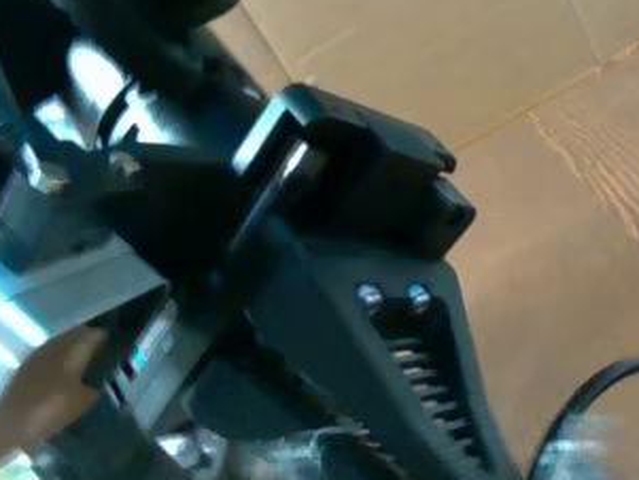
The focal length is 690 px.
The depth of the point at [260, 300] is 6 inches.
Of the point at [527, 49] and the point at [228, 230], the more distant from the viewpoint is the point at [527, 49].
The distance from the camera to the point at [514, 232] is 27 inches.
The distance between the lens and the point at [294, 241] is 6 inches.
The Euclidean distance from the point at [228, 230] to the point at [527, 49] measures 34 inches.
Measured from the camera, the farther of the point at [77, 181] and the point at [88, 478] is the point at [88, 478].
